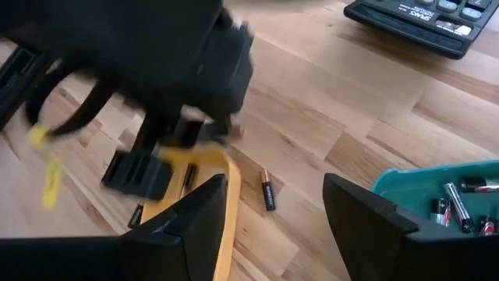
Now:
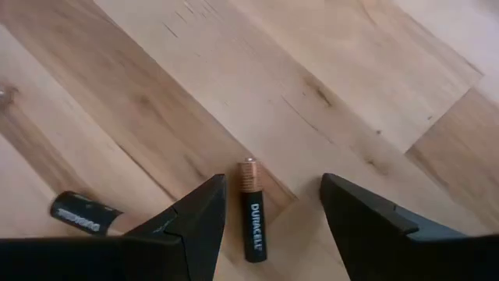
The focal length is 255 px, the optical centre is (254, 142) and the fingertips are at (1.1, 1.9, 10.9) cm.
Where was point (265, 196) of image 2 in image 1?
[271, 184]
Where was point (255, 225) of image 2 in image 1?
[268, 195]
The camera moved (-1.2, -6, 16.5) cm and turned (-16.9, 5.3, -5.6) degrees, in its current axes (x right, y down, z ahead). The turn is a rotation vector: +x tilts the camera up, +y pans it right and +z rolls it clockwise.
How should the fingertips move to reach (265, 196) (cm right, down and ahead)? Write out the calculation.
Same point in image 1: (271, 184)
Lens distortion: small
With the camera's turn undone = (271, 184) rotated by (16.9, -5.3, 5.6) degrees = (247, 109)
Shift in y = 109 - 196 = -87 px
Pixels from centre = 109 - 142 = -33 px
Depth = (focal length * move down - pixels from centre * move ahead) / shift = (255 * (-6) - (-33) * 16.5) / (-87) = (-1530 - (-544.5)) / (-87) = -985.5 / (-87) = 11.3 cm
Right of the camera = (x - centre x) * depth / focal length = (265 - 254) * 11.3 / 255 = 0.5 cm
Down from the camera = (y - centre y) * depth / focal length = (196 - 142) * 11.3 / 255 = 2.4 cm
From the fingertips = (right, down, depth) - fingertips = (0.5, 2.4, 11.3) - (1.1, 1.9, 10.9) = (-0.6, 0.5, 0.4) cm
Between the fingers? yes
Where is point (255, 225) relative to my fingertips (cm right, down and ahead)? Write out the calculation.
Same point in image 1: (268, 195)
Lens distortion: small
With the camera's turn undone = (268, 195) rotated by (16.9, -5.3, 5.6) degrees = (243, 119)
Shift in y = 119 - 225 = -106 px
Pixels from centre = 119 - 142 = -23 px
Depth = (focal length * move down - pixels from centre * move ahead) / shift = (255 * (-6) - (-23) * 16.5) / (-106) = (-1530 - (-379.5)) / (-106) = -1150.5 / (-106) = 10.9 cm
Right of the camera = (x - centre x) * depth / focal length = (255 - 254) * 10.9 / 255 = 0.0 cm
Down from the camera = (y - centre y) * depth / focal length = (225 - 142) * 10.9 / 255 = 3.5 cm
From the fingertips = (right, down, depth) - fingertips = (0.0, 3.5, 10.9) - (1.1, 1.9, 10.9) = (-1.1, 1.6, 0.0) cm
Between the fingers? maybe
